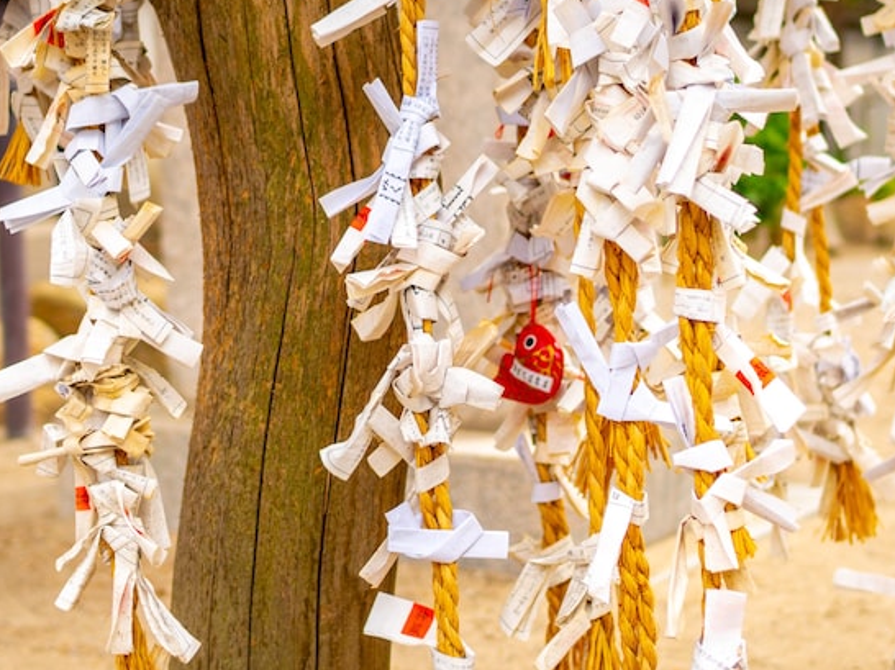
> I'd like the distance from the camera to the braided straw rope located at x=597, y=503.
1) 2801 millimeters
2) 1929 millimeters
2
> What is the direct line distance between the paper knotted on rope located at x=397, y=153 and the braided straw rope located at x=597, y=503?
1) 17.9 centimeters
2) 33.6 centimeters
2
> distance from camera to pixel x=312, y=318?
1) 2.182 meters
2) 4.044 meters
1
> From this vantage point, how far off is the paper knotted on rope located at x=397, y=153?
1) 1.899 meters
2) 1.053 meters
1
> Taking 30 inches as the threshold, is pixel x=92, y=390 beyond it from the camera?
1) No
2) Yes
2
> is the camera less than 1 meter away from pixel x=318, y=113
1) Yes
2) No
2
